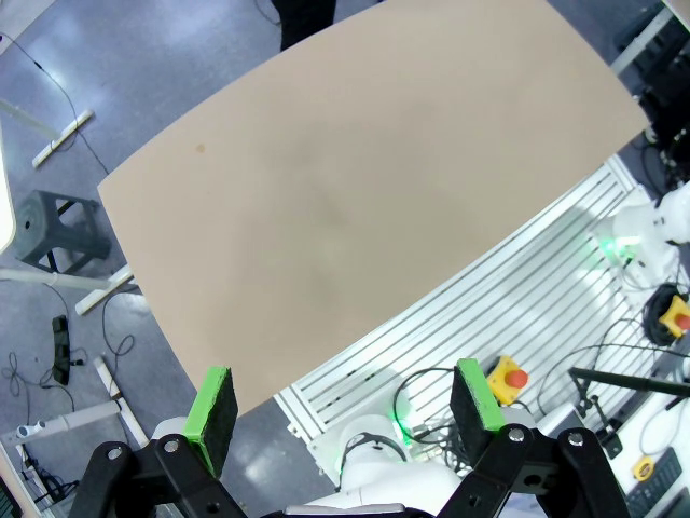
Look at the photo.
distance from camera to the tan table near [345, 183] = 0.73 m.
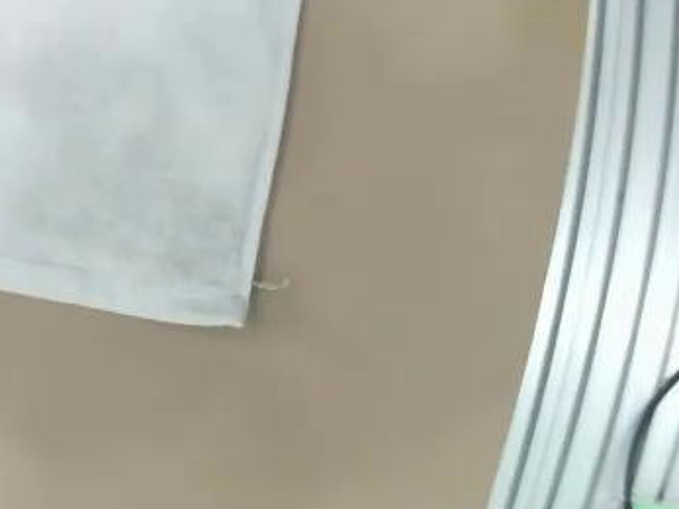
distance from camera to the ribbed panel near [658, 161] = 0.47 m.
